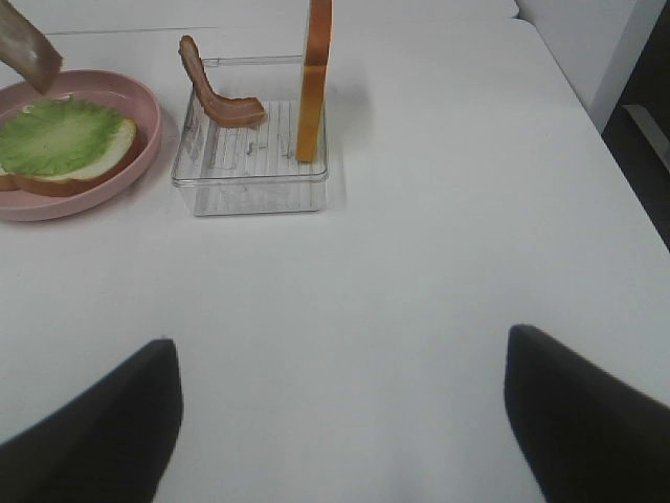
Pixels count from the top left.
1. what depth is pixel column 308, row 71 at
17.4 in.
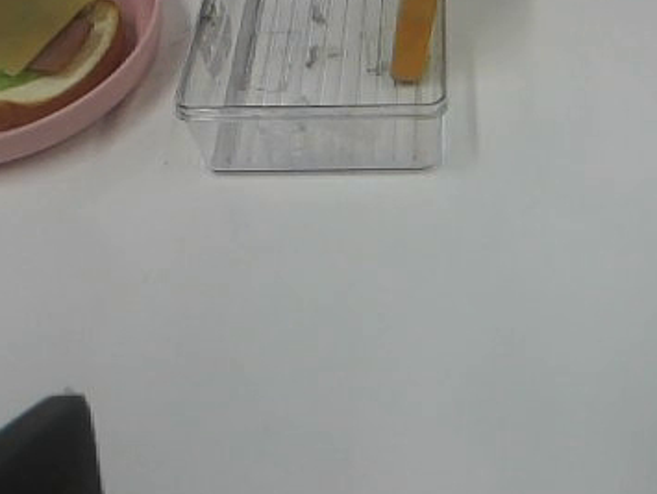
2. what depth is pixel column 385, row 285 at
16.9 in.
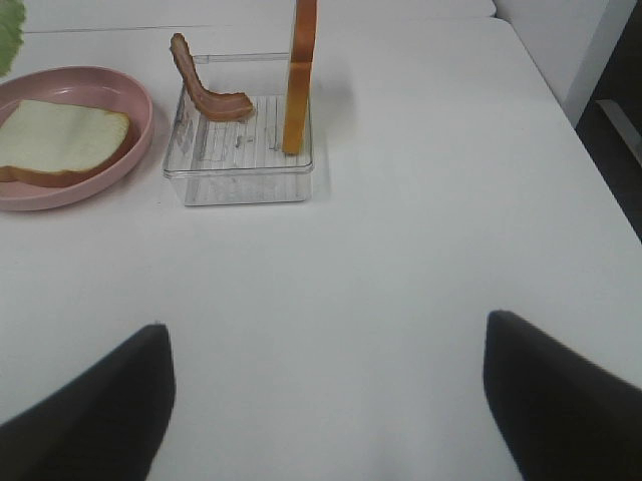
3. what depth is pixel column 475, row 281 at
16.3 in.
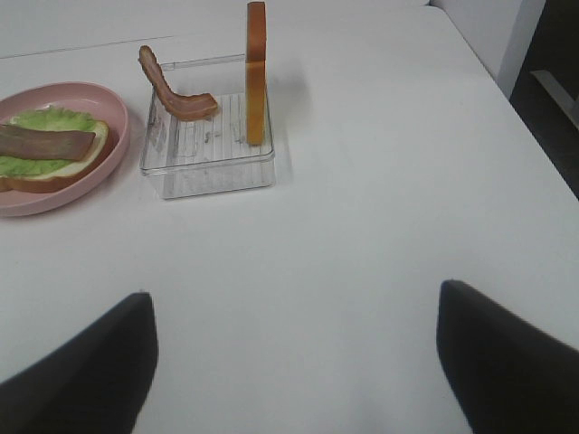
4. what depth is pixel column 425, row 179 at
18.3 in.
